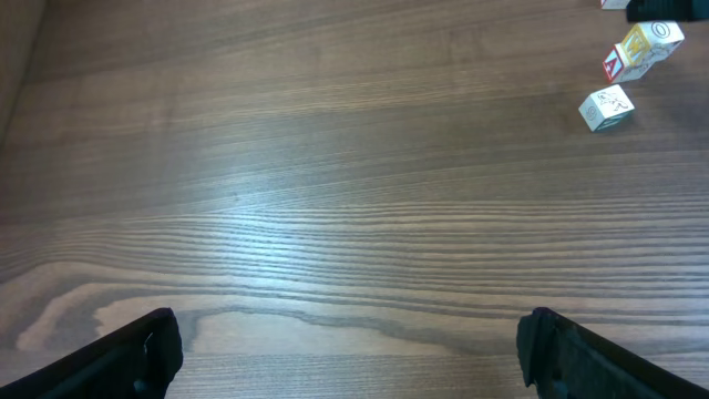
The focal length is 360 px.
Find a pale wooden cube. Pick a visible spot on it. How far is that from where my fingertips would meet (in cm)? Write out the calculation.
Where the fingertips would meet: pixel (352, 327), depth: about 9.5 cm
Pale wooden cube: pixel (606, 106), depth: about 34.8 cm
Forward = object depth - fingertip depth = 34.8 - 9.5 = 25.3 cm
Right of the fingertips: about 24.6 cm
Down from the fingertips: about -12.5 cm
Total distance = sqrt(forward^2 + right^2 + down^2) = sqrt(25.3^2 + 24.6^2 + (-12.5)^2) = 37.4 cm
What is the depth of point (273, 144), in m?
0.436
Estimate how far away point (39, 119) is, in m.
0.519
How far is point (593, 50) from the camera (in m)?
0.400
